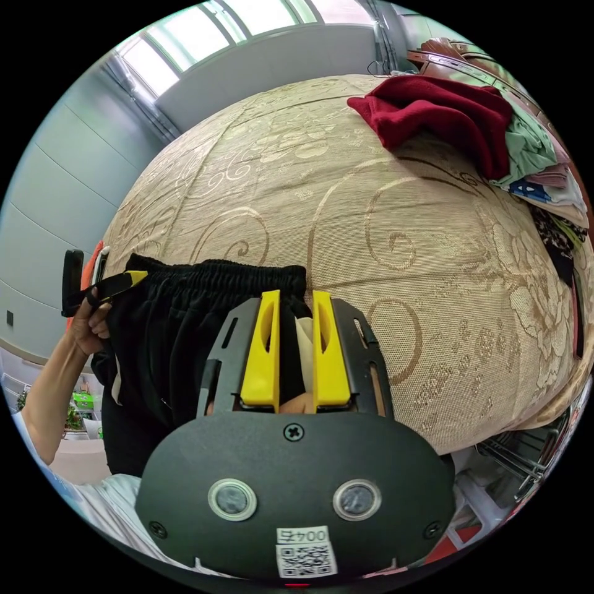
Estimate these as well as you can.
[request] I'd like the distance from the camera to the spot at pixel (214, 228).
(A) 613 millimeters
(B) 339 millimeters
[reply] B
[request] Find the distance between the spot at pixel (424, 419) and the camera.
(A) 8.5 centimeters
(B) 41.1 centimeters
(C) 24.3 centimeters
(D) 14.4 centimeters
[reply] D
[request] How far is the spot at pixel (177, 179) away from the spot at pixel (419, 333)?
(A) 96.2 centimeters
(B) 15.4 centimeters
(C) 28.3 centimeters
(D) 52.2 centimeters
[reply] A
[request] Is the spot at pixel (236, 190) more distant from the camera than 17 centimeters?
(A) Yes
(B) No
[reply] A
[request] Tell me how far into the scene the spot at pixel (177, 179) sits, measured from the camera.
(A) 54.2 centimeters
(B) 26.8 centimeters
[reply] A
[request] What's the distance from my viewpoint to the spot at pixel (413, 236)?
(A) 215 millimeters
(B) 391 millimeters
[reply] A
